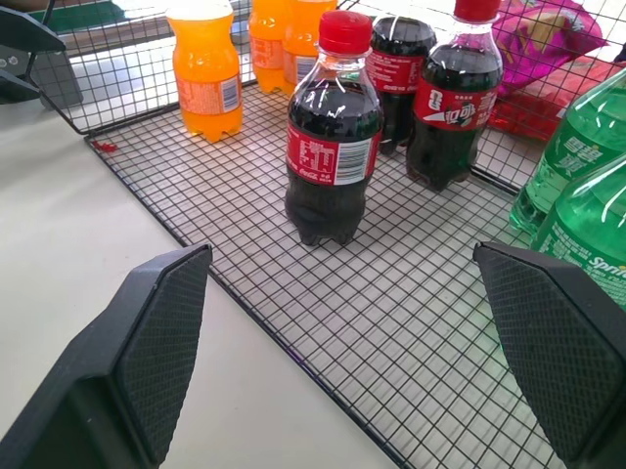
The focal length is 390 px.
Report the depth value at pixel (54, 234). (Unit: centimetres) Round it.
Approx. 30 centimetres
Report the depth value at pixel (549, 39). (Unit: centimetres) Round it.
Approx. 40 centimetres
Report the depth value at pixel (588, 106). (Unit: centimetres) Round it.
Approx. 25 centimetres
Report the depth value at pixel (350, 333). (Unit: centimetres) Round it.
Approx. 25 centimetres
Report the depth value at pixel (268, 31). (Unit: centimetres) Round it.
Approx. 43 centimetres
